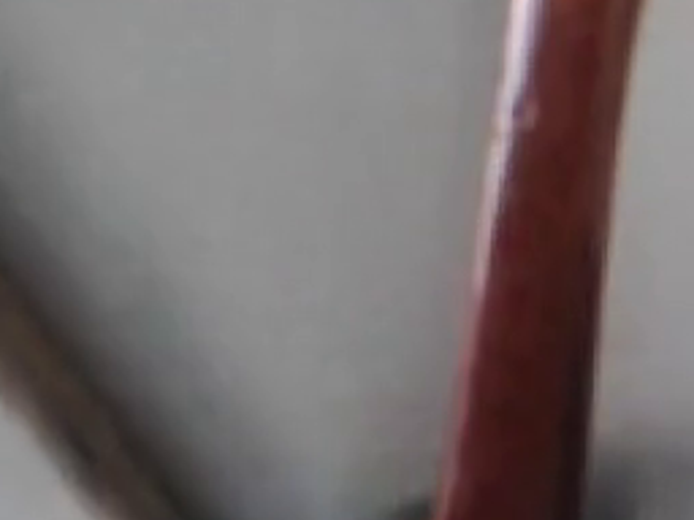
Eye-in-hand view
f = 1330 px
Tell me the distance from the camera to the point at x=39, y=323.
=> 4.4 in
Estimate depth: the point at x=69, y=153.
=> 4.0 in
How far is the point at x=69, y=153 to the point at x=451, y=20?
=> 1.2 in
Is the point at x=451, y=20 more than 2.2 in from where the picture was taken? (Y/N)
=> Y
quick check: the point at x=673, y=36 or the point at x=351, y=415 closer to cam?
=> the point at x=673, y=36
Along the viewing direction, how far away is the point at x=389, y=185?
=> 4.0 in
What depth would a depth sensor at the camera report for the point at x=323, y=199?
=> 4.0 in
